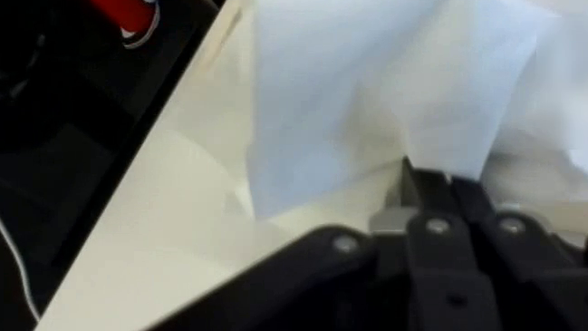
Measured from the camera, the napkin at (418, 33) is 13.7 cm away.
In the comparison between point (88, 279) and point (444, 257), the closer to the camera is point (444, 257).
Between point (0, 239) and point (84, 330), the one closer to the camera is point (84, 330).
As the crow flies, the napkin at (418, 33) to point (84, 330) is 20.4 cm.
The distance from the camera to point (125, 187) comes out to 31.1 cm.
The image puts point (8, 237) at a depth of 190.8 cm.
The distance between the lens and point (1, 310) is 182.7 cm.
